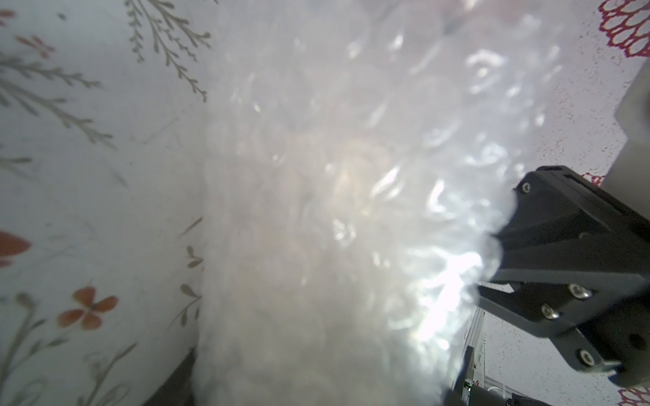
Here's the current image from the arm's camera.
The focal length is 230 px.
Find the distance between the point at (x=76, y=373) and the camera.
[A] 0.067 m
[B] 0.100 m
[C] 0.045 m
A
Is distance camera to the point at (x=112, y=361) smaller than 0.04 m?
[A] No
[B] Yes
A
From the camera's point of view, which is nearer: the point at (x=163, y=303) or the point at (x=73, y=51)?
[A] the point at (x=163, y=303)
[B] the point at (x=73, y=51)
B
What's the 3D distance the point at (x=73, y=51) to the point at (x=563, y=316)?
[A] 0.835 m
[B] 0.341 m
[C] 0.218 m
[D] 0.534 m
C
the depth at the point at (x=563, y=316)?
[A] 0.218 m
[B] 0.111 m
B
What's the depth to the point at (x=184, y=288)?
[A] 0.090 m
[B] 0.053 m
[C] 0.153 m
A
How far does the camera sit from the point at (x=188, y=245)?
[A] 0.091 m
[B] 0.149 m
A
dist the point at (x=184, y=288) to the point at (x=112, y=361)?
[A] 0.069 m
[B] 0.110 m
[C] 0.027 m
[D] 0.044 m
C
